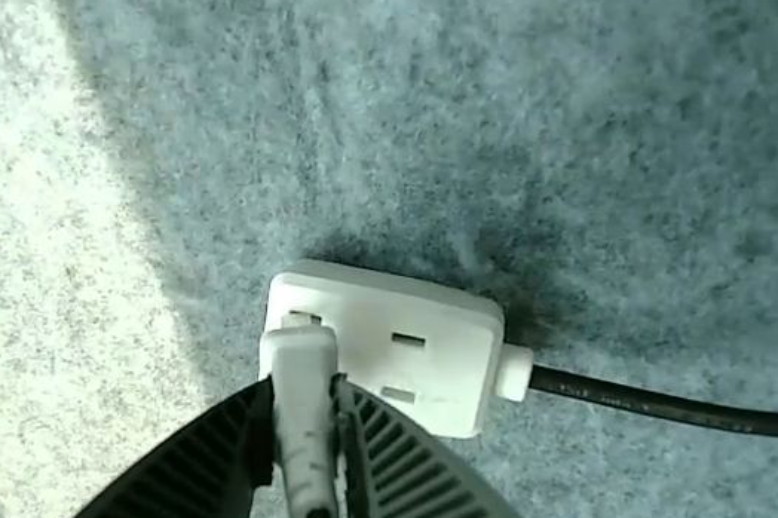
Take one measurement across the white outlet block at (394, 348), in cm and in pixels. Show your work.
Physical size ≈ 6.0 cm
Endpoints: (265, 316), (526, 381)
Apparent size = sqrt((526 - 265)^2 + (381 - 316)^2) = 269 px
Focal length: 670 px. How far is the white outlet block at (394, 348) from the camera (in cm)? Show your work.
Depth = focal length * physical size / apparent size = 670 * 6.0 / 269 = 14.9 cm
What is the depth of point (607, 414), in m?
0.153
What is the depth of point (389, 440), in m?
0.104
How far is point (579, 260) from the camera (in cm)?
13.8
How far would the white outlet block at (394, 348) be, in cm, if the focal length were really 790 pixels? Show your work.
Depth = focal length * physical size / apparent size = 790 * 6.0 / 269 = 17.6 cm
